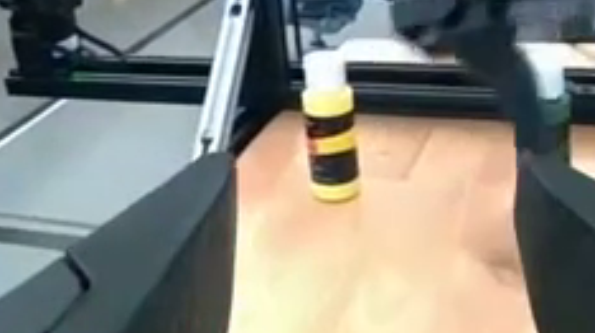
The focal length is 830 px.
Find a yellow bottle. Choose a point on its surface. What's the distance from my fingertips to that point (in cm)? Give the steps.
Where the fingertips would meet: at (389, 190), depth ≈ 10.9 cm
Yellow bottle: at (326, 95), depth ≈ 54.0 cm
Ahead = object depth − fingertip depth = 54.0 − 10.9 = 43.1 cm
Right of the fingertips ≈ 0.1 cm
Down from the fingertips ≈ 1.1 cm
Total distance = √(ahead² + right² + down²) = √(43.1² + 0.1² + 1.1²) = 43.1 cm
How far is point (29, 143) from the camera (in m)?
2.790
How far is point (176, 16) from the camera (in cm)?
390.0
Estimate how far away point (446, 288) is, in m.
0.456
